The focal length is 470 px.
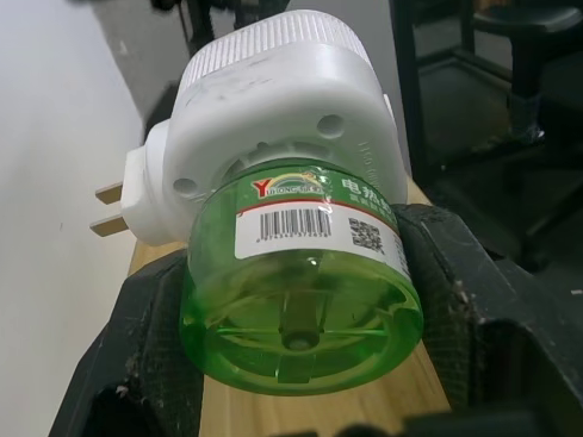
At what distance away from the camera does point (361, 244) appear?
0.246 ft

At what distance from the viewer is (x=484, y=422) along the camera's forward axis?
5.7 cm

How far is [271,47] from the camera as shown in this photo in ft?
0.33

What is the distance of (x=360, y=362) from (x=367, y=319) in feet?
0.04

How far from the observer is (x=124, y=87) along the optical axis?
0.66 metres

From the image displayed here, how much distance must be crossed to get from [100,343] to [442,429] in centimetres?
4.9

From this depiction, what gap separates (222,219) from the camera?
8.1cm

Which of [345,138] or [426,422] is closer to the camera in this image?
[426,422]

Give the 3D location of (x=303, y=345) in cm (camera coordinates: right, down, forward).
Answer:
(0.2, 2.3, 8.4)

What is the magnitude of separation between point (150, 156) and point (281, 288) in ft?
0.17

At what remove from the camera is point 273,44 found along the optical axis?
101 millimetres

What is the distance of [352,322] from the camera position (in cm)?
8.1

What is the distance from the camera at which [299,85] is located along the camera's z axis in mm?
89

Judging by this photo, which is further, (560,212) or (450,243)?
(560,212)

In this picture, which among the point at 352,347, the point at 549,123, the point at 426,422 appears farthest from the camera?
the point at 549,123

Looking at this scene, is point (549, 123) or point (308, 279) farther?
point (549, 123)

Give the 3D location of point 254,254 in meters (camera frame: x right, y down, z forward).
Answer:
(-0.006, 0.005, 0.072)

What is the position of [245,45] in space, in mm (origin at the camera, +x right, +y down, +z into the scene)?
(-11, -39, 105)

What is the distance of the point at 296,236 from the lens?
0.07 metres

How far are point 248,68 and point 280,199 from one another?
0.112ft

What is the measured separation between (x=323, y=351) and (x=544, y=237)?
1107 mm

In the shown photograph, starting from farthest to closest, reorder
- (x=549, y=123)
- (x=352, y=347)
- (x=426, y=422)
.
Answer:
(x=549, y=123) → (x=352, y=347) → (x=426, y=422)
